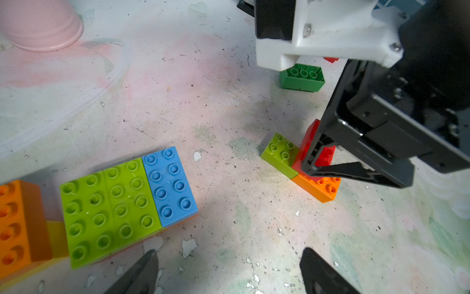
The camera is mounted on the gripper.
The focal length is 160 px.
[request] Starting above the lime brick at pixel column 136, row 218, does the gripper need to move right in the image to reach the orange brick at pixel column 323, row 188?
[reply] yes
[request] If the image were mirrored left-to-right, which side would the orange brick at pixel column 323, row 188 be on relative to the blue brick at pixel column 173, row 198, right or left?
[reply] left
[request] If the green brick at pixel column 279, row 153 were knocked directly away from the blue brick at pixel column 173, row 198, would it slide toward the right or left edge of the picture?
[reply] right
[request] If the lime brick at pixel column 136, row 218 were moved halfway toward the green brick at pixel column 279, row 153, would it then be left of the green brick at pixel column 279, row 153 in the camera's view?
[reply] yes
